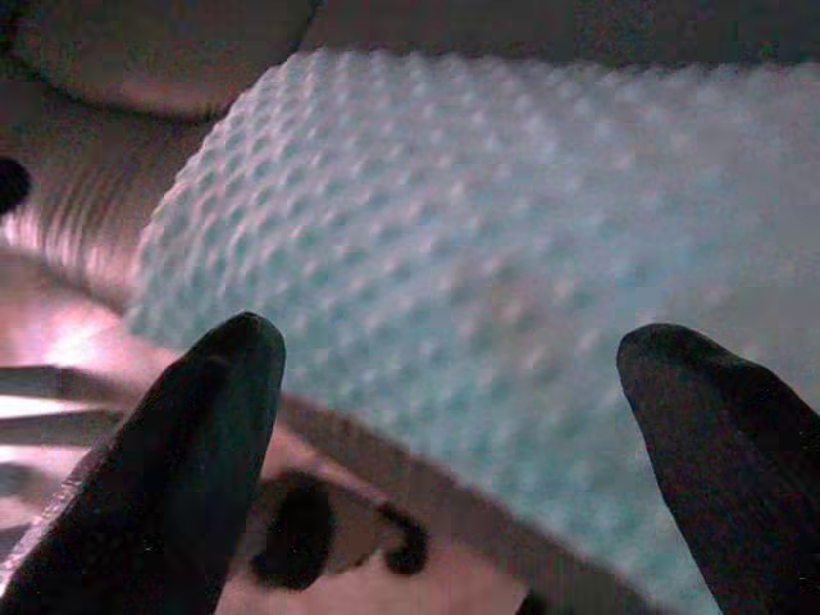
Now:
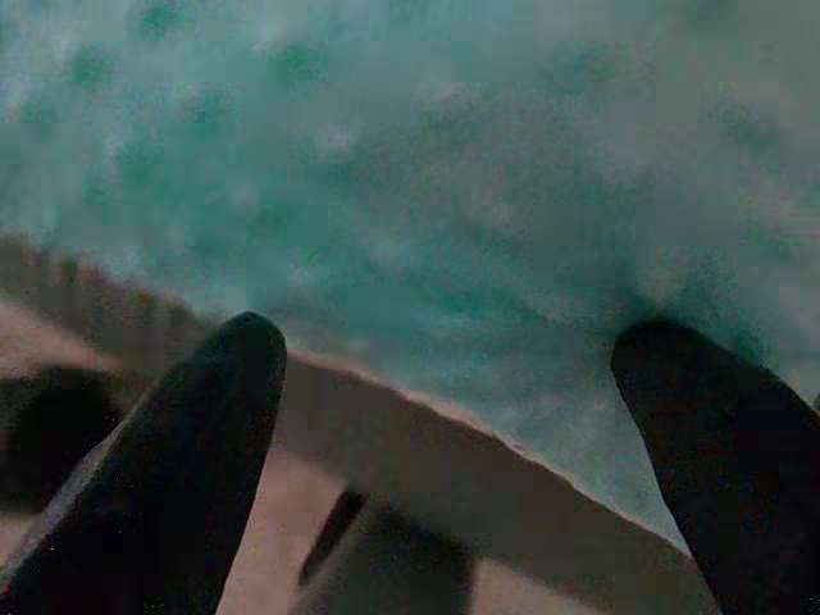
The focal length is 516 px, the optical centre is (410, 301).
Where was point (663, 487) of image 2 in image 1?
on the gripper
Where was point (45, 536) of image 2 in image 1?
on the gripper
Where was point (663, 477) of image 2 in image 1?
on the gripper
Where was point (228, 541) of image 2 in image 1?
on the gripper
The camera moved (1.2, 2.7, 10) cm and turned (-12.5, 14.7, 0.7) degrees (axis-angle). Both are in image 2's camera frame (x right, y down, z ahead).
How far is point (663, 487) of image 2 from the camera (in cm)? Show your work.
Same point in image 1: it moves with the camera, so can't triangulate
Estimated depth ≈ 8.2 cm
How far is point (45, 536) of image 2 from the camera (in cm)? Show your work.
Same point in image 1: it moves with the camera, so can't triangulate
Estimated depth ≈ 5.3 cm
